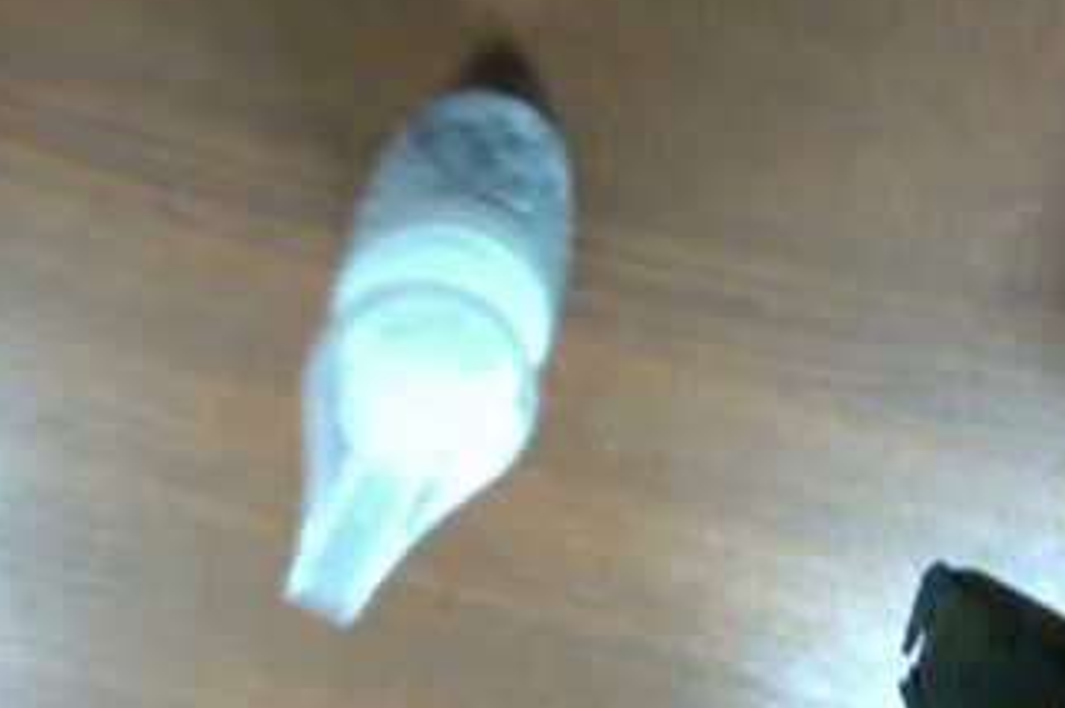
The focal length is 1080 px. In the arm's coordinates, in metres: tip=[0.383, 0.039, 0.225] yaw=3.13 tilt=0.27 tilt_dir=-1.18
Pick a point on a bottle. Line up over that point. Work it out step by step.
Bottle: pixel (431, 345)
Where the gripper would land: (456, 370)
Error right in the image ~ -0.004 m
Error up in the image ~ 0.003 m
Image right, in the arm's axes = (cos(yaw), sin(yaw)) = (cos(3.13), sin(3.13)) = (-1.000, 0.012)
Image up, in the arm's axes = (-sin(yaw), cos(yaw)) = (-0.012, -1.000)
Move = error right * image right + error up * image up = -0.004 * (-1.000, 0.012) + 0.003 * (-0.012, -1.000) = (0.004, -0.003) m
Goal = tip + move = (0.383, 0.039) + (0.004, -0.003) = (0.387, 0.036) m
Distance to move = sqrt(0.004**2 + (-0.003)**2) = 0.005 m
Lined up before moving (within 0.02 m)? 0.005 < 0.02, so yes
